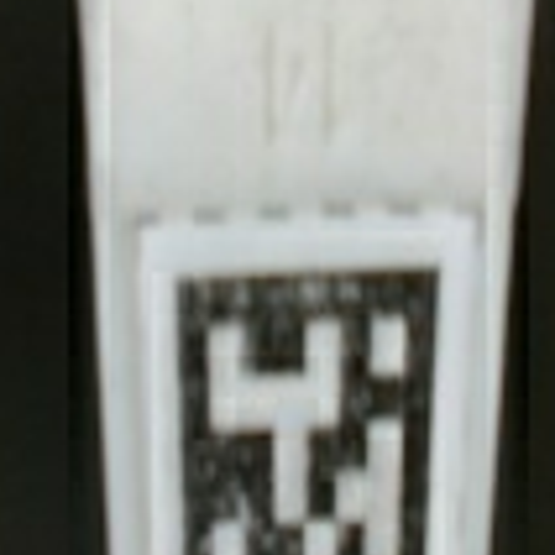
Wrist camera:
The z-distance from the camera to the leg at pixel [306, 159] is 2.0 inches.
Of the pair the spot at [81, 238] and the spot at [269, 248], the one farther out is the spot at [81, 238].
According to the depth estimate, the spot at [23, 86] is 3.2 inches from the camera.
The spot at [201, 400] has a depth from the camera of 2.1 inches.
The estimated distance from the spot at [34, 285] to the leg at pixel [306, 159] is 1.8 inches.
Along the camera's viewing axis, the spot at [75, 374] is 3.6 inches out.
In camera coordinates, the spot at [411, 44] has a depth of 2.0 inches.
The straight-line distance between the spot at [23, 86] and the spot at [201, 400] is 1.5 inches.
